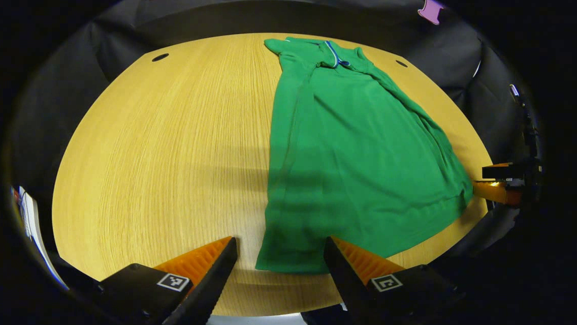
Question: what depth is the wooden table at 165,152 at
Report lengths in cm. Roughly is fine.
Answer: Roughly 15 cm.

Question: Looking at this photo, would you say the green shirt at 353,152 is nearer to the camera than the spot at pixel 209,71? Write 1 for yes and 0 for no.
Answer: 1

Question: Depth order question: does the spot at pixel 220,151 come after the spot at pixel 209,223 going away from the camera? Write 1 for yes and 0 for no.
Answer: 1

